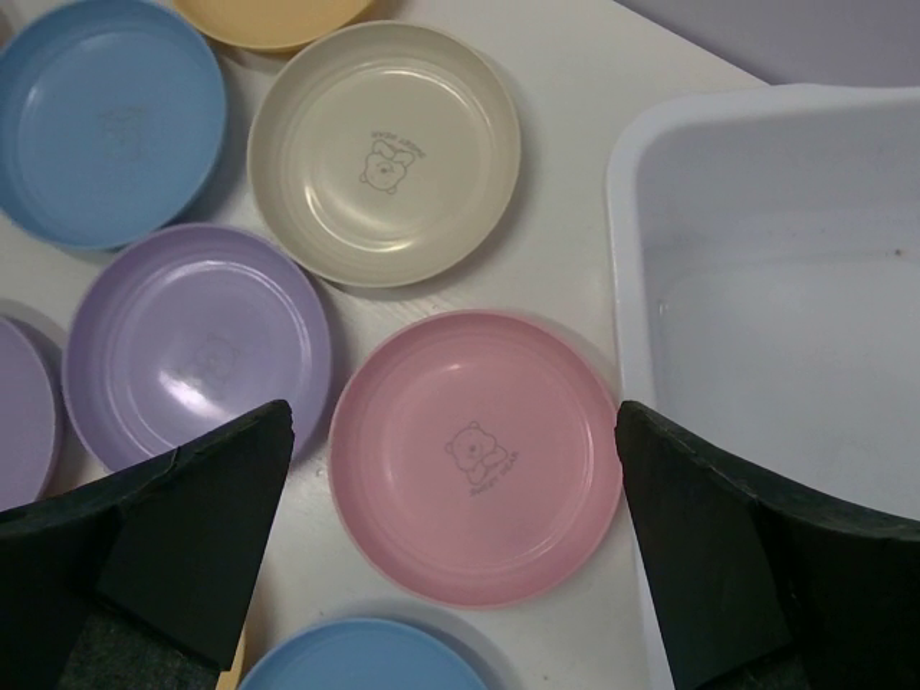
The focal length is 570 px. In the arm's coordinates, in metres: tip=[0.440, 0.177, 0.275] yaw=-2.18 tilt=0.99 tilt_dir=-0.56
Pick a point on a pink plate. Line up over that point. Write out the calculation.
Pink plate: pixel (473, 453)
Going straight down, the gripper lands at: (494, 410)
Error right in the picture ≈ -0.015 m
Error up in the picture ≈ -0.030 m
Picture right, in the arm's axes = (cos(yaw), sin(yaw)) = (cos(-2.18), sin(-2.18)) = (-0.572, -0.820)
Picture up, in the arm's axes = (-sin(yaw), cos(yaw)) = (0.820, -0.572)
Move = error right × picture right + error up × picture up = -0.015 × (-0.572, -0.820) + (-0.030) × (0.820, -0.572) = (-0.016, 0.029) m
Target = tip + move = (0.440, 0.177) + (-0.016, 0.029) = (0.424, 0.206) m
Distance to move = √((-0.016)² + 0.029²) = 0.033 m
Lined up already (within 0.02 m)? 0.033 ≥ 0.02, so no
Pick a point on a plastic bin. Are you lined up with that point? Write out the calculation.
Plastic bin: pixel (627, 288)
Going straight down, the gripper lands at: (494, 410)
Error right in the picture ≈ 0.068 m
Error up in the picture ≈ 0.057 m
Picture right, in the arm's axes = (cos(yaw), sin(yaw)) = (cos(-2.18), sin(-2.18)) = (-0.572, -0.820)
Picture up, in the arm's axes = (-sin(yaw), cos(yaw)) = (0.820, -0.572)
Move = error right × picture right + error up × picture up = 0.068 × (-0.572, -0.820) + 0.057 × (0.820, -0.572) = (0.008, -0.088) m
Target = tip + move = (0.440, 0.177) + (0.008, -0.088) = (0.448, 0.089) m
Distance to move = √(0.008² + (-0.088)²) = 0.088 m
Lined up (within 0.02 m)? 0.088 ≥ 0.02, so no
